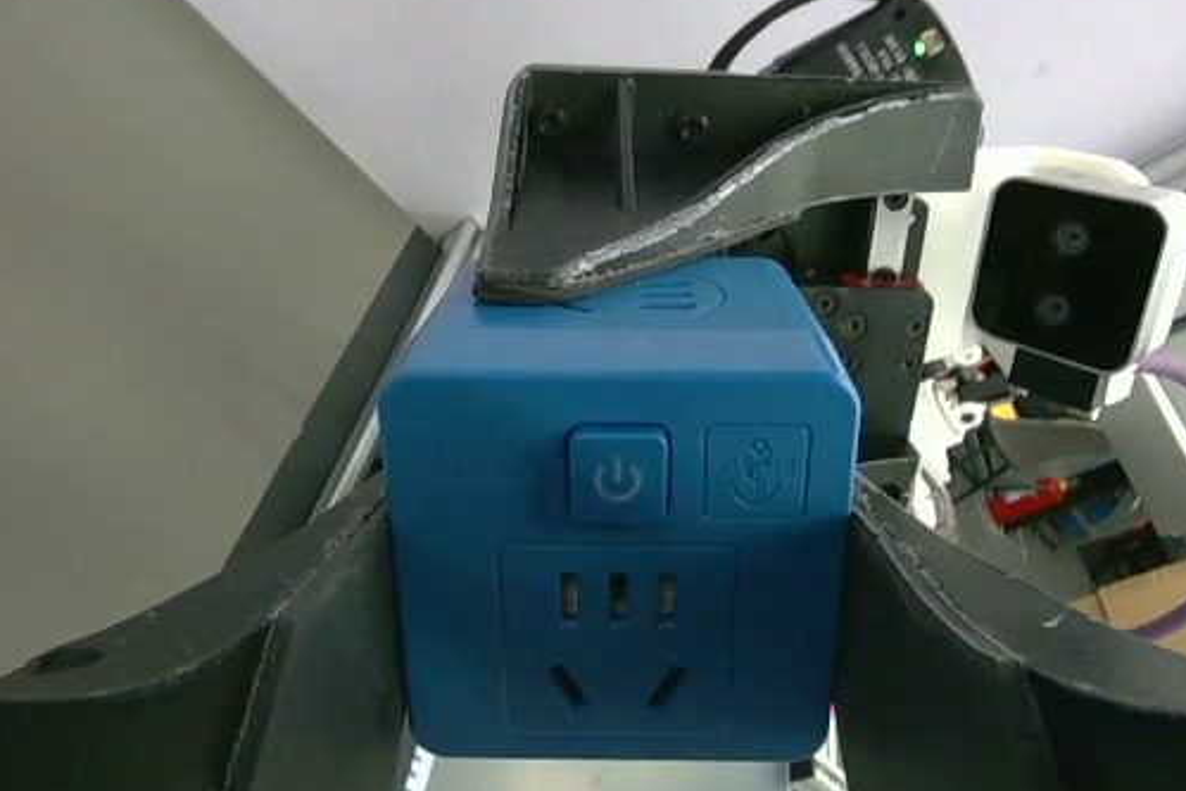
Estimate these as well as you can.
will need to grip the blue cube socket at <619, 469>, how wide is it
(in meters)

About 0.058 meters

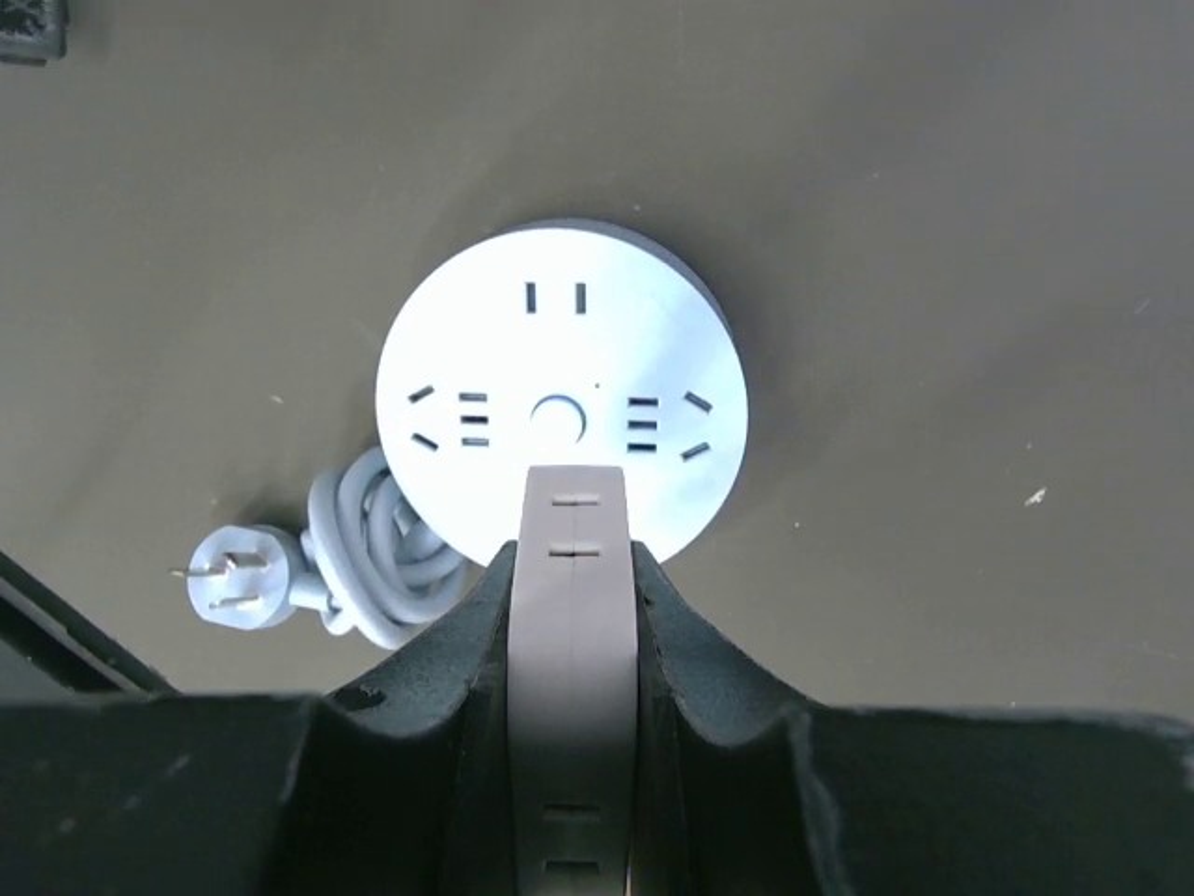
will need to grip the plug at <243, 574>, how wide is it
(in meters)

About 0.040 meters

